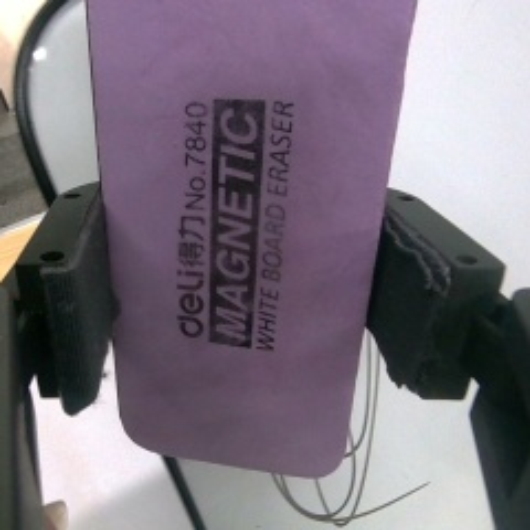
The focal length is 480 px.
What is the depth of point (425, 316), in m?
0.081
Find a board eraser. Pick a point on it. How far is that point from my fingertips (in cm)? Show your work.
Where the fingertips would meet: at (224, 244), depth ≈ 10.8 cm
Board eraser: at (246, 87), depth ≈ 8.5 cm
Ahead = object depth - fingertip depth = 8.5 - 10.8 = -2.3 cm
Right of the fingertips ≈ 0.3 cm
Down from the fingertips ≈ -2.7 cm
Straight-line distance = √(ahead² + right² + down²) = √((-2.3)² + 0.3² + (-2.7)²) = 3.6 cm
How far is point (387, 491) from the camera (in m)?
0.169
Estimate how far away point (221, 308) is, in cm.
10.0
